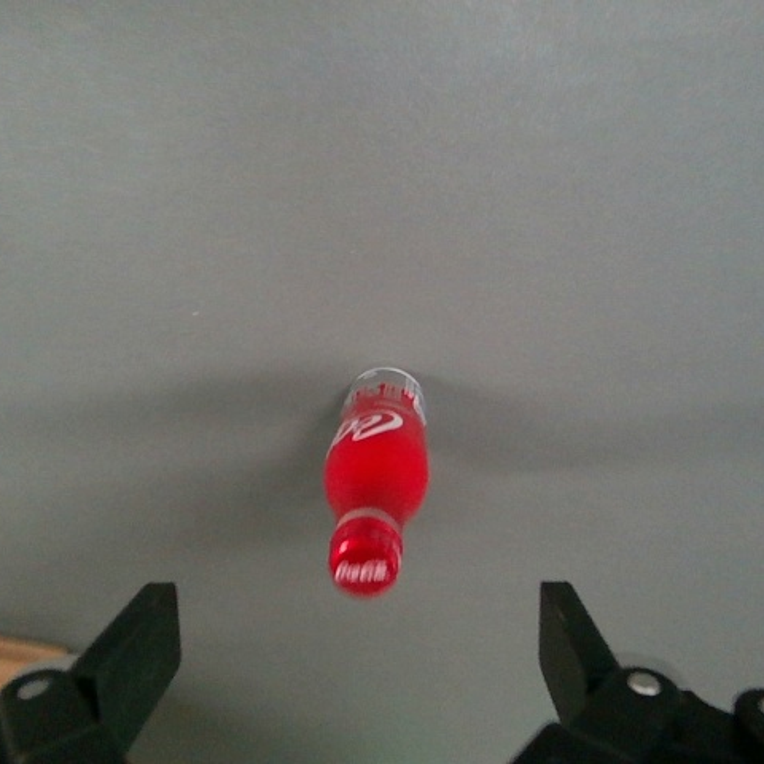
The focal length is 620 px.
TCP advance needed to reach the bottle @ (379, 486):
9.9 centimeters
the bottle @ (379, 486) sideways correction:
right by 0.5 centimeters
